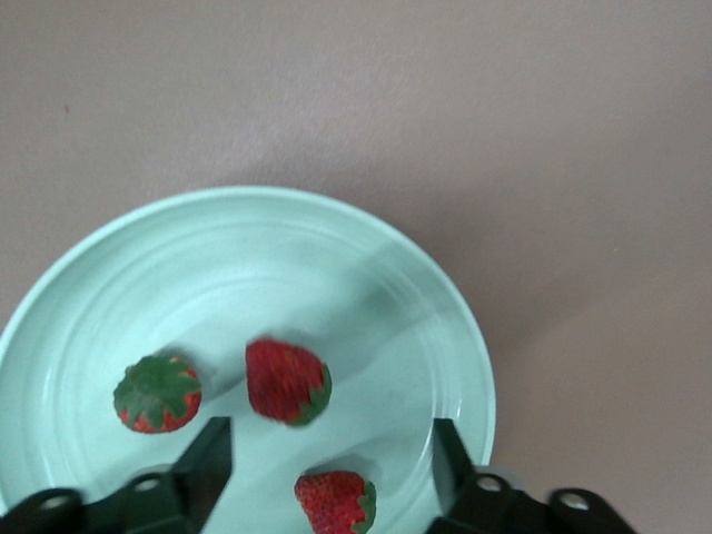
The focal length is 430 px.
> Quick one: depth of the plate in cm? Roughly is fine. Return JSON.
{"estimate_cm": 18}
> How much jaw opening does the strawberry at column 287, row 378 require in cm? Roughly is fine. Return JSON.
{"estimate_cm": 4}
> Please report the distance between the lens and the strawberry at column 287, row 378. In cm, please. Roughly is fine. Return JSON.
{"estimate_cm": 18}
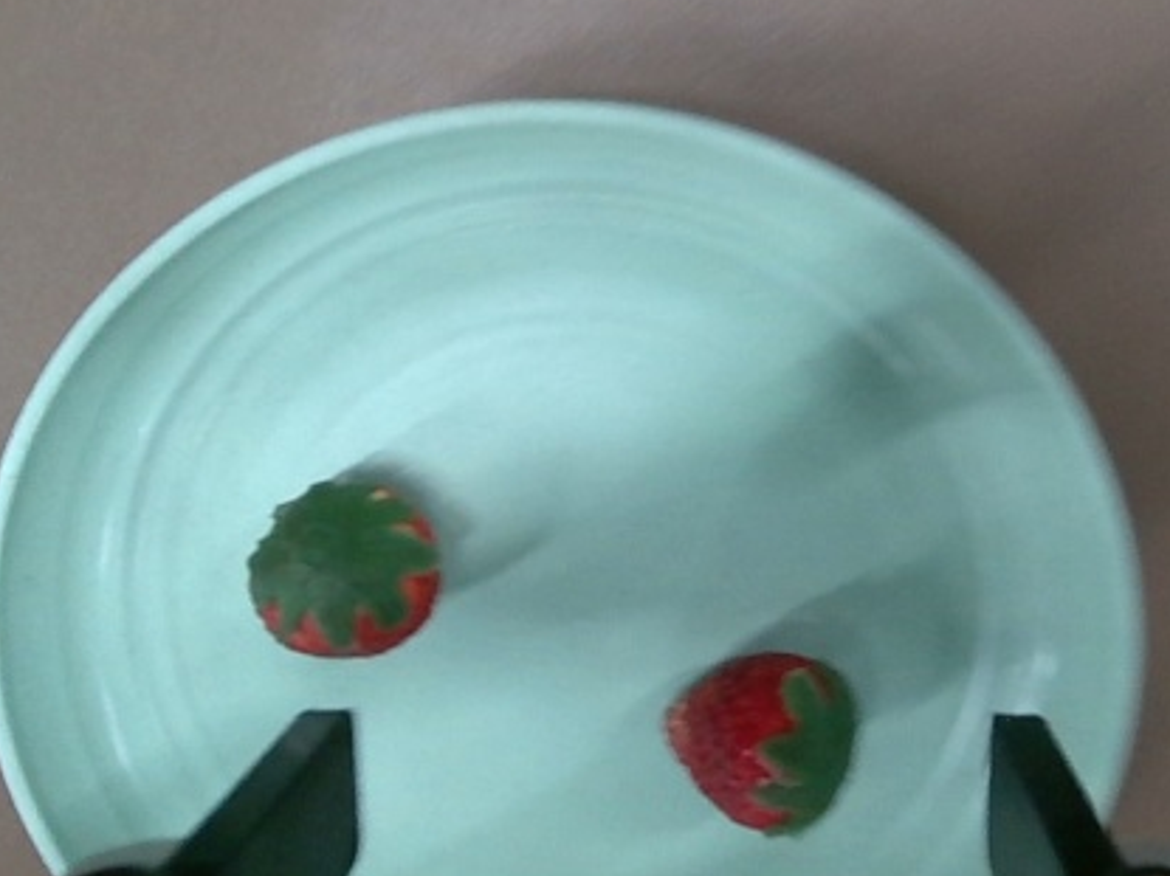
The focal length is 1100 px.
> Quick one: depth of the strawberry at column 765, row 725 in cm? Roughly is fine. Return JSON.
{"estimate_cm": 19}
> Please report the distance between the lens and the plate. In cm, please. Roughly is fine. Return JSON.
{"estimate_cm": 20}
